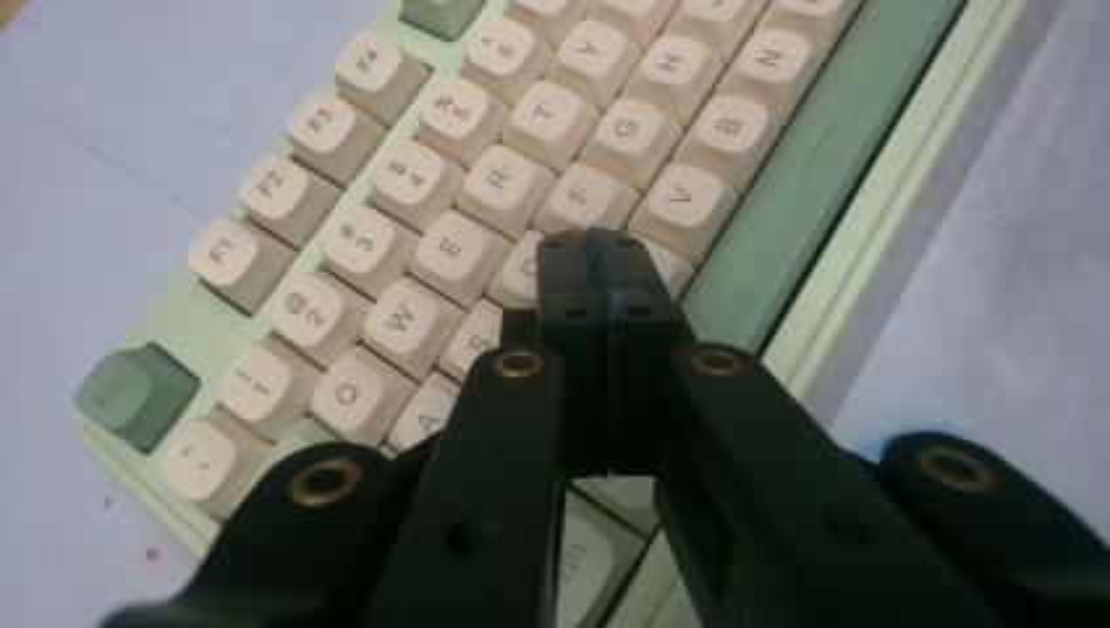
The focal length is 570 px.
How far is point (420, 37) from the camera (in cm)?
14.8
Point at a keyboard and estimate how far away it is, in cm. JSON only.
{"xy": [433, 171], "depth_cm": 12.8}
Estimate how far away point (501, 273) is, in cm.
12.0
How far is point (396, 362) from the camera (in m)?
0.122
